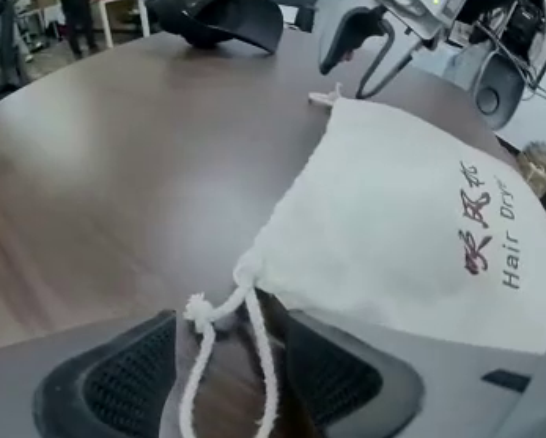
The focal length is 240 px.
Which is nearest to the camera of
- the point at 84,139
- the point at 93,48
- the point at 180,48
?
the point at 84,139

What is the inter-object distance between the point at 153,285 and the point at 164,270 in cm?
1.2

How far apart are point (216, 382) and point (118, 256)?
94 mm

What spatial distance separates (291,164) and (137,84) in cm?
25.6

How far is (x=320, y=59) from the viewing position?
25.7 cm

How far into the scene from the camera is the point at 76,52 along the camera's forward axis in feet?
7.088

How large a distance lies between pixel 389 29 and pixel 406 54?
37 mm

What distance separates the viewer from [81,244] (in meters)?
0.128

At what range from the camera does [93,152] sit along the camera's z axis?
0.179m

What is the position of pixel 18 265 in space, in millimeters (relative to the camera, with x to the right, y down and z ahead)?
(-170, 37, 107)

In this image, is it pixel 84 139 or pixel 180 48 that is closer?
pixel 84 139

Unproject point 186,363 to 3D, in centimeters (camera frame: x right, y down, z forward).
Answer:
(-4.3, 7.7, 11.0)

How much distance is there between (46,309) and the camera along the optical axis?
0.100 m

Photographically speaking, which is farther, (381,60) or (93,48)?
(93,48)

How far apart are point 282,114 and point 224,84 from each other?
0.106 metres

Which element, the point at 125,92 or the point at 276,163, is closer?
the point at 276,163

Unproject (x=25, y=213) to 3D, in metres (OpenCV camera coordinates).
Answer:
(-0.193, 0.001, 0.128)

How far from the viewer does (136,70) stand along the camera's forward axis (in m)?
0.298

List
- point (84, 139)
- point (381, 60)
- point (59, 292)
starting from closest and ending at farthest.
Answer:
1. point (59, 292)
2. point (84, 139)
3. point (381, 60)

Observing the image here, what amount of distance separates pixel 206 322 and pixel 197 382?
3.3 centimetres

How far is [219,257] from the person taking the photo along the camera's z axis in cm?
14.5

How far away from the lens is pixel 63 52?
228.6 centimetres

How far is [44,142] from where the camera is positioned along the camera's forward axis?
175 millimetres
